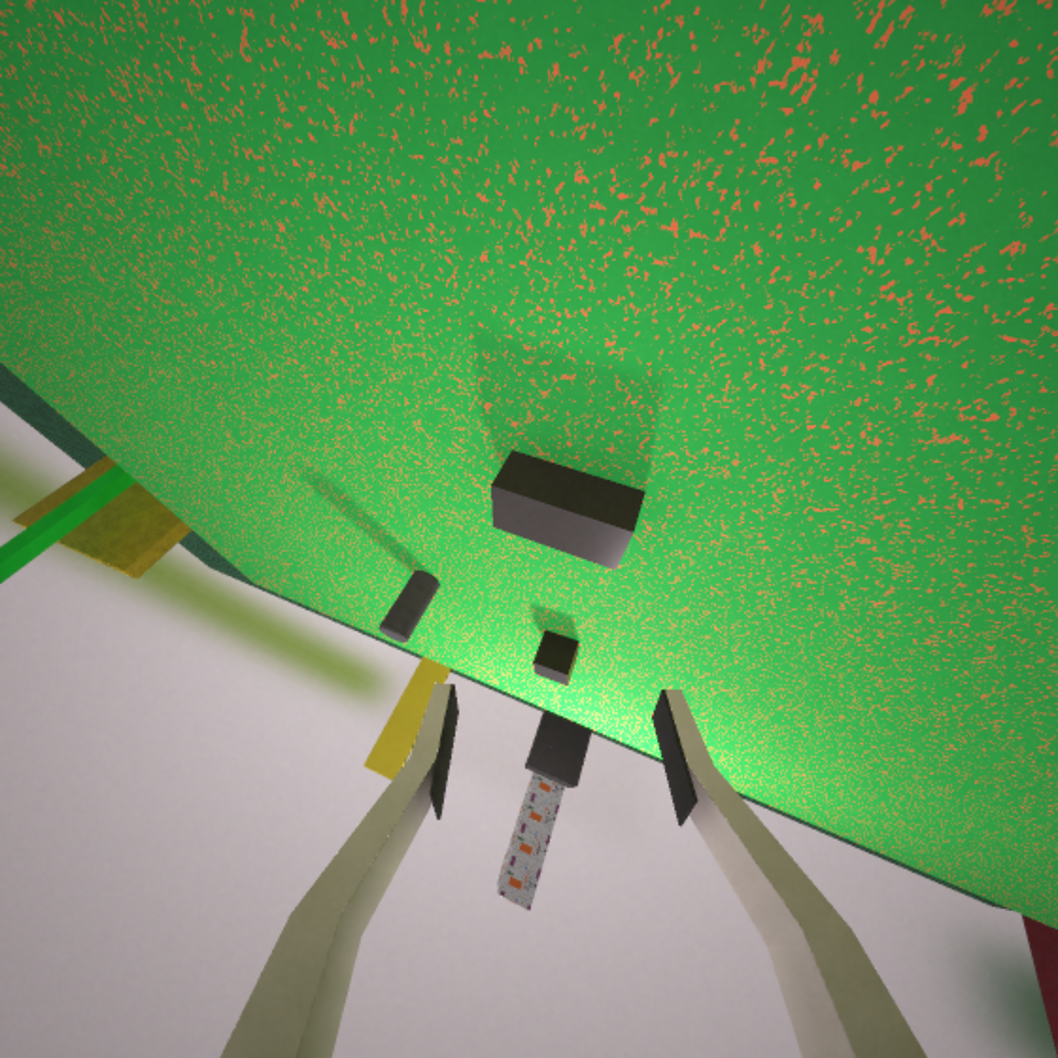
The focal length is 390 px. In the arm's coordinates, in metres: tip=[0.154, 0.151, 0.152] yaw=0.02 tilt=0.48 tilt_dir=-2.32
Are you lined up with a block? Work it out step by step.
Block: pixel (565, 509)
Going straight down, the gripper lands at: (635, 460)
Error right in the picture ~ -0.024 m
Error up in the picture ~ -0.018 m
Picture right, in the arm's axes = (cos(yaw), sin(yaw)) = (cos(0.02), sin(0.02)) = (1.000, 0.020)
Picture up, in the arm's axes = (-sin(yaw), cos(yaw)) = (-0.020, 1.000)
Move = error right * picture right + error up * picture up = -0.024 * (1.000, 0.020) + (-0.018) * (-0.020, 1.000) = (-0.024, -0.018) m
New position = tip + move = (0.154, 0.151) + (-0.024, -0.018) = (0.130, 0.133) m
Distance to move = sqrt((-0.024)**2 + (-0.018)**2) = 0.030 m
Lined up (within 0.02 m)? 0.030 >= 0.02, so no
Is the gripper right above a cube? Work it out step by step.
Cube: pixel (556, 658)
Going straight down, the gripper lands at: (635, 460)
Error right in the picture ~ -0.013 m
Error up in the picture ~ -0.249 m
Picture right, in the arm's axes = (cos(yaw), sin(yaw)) = (cos(0.02), sin(0.02)) = (1.000, 0.020)
Picture up, in the arm's axes = (-sin(yaw), cos(yaw)) = (-0.020, 1.000)
Move = error right * picture right + error up * picture up = -0.013 * (1.000, 0.020) + (-0.249) * (-0.020, 1.000) = (-0.008, -0.249) m
New position = tip + move = (0.154, 0.151) + (-0.008, -0.249) = (0.146, -0.098) m
Distance to move = sqrt((-0.008)**2 + (-0.249)**2) = 0.249 m
Lined up (within 0.02 m)? 0.249 >= 0.02, so no
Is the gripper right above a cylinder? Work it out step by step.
Cylinder: pixel (410, 607)
Going straight down, the gripper lands at: (635, 460)
Error right in the picture ~ -0.158 m
Error up in the picture ~ -0.219 m
Picture right, in the arm's axes = (cos(yaw), sin(yaw)) = (cos(0.02), sin(0.02)) = (1.000, 0.020)
Picture up, in the arm's axes = (-sin(yaw), cos(yaw)) = (-0.020, 1.000)
Move = error right * picture right + error up * picture up = -0.158 * (1.000, 0.020) + (-0.219) * (-0.020, 1.000) = (-0.154, -0.222) m
New position = tip + move = (0.154, 0.151) + (-0.154, -0.222) = (0.000, -0.071) m
Distance to move = sqrt((-0.154)**2 + (-0.222)**2) = 0.270 m
Lined up (within 0.02 m)? 0.270 >= 0.02, so no
